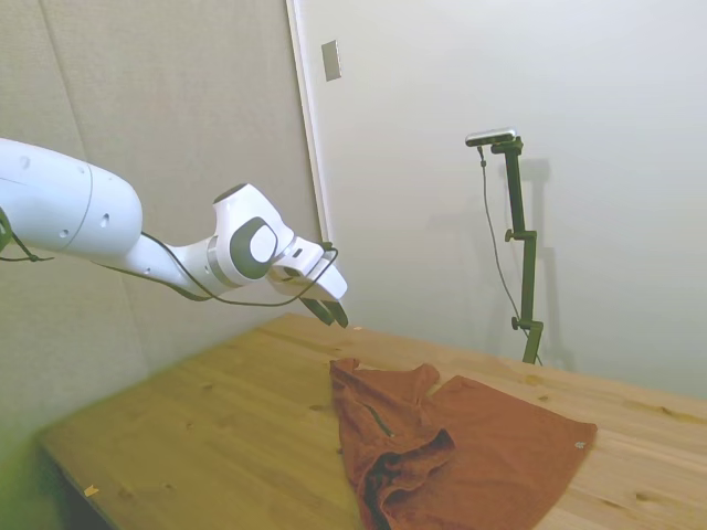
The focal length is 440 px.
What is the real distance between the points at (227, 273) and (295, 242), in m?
0.15
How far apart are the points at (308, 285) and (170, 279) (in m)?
0.24
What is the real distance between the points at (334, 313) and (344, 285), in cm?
9.5
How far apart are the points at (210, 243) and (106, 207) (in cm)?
21.6
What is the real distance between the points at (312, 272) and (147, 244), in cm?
26.5
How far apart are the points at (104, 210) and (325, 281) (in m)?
0.37
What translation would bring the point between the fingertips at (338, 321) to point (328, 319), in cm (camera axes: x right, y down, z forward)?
-2.1, -0.4, 0.5
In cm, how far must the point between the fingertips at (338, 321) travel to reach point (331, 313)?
5.4
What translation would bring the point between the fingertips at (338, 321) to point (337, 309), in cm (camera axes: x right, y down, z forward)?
-0.1, -3.0, -4.5
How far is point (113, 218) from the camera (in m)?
0.51
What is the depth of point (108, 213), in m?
0.50
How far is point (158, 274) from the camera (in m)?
0.68
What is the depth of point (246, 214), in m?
0.72
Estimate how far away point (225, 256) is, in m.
0.68
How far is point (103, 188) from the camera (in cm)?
49.9
